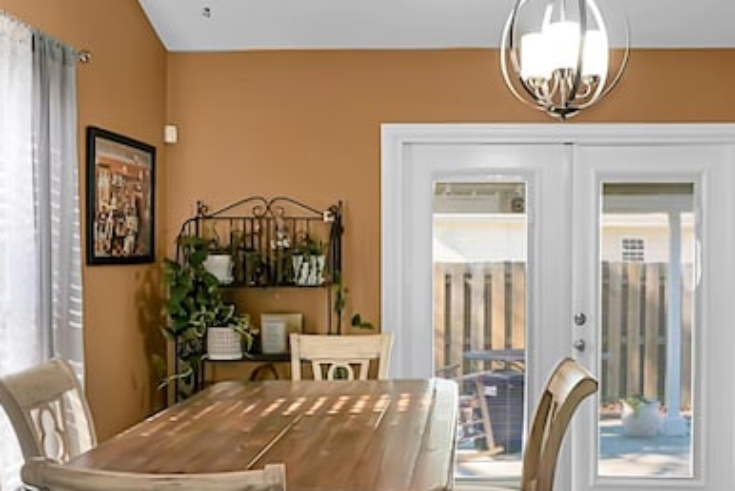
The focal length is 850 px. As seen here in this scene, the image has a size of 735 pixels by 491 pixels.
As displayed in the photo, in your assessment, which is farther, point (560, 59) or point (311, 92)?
point (311, 92)

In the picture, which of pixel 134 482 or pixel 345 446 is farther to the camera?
pixel 345 446

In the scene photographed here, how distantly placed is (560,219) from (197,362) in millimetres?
1850

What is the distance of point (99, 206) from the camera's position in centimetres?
350

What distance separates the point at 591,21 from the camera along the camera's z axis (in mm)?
3795

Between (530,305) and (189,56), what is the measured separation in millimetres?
2067

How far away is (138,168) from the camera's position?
152 inches

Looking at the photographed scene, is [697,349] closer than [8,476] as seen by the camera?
No

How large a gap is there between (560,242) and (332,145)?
3.97 ft

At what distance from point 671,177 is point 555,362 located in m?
1.06

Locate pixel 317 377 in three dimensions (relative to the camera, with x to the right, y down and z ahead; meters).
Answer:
(-0.21, 0.55, 3.54)

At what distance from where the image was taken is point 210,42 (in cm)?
416

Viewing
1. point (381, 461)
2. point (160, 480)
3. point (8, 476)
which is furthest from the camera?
point (8, 476)

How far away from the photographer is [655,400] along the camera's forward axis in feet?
13.4

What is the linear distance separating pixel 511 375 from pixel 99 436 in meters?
1.91

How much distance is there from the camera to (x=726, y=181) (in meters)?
3.98

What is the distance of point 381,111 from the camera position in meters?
4.14

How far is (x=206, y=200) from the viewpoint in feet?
13.8

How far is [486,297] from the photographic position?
414 cm

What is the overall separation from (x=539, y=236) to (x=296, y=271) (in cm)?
119

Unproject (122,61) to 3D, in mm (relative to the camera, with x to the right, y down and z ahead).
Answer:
(-1039, -784, 3732)

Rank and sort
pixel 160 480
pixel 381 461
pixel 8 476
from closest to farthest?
pixel 160 480
pixel 381 461
pixel 8 476

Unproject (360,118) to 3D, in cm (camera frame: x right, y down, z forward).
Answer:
(-3, -61, 415)
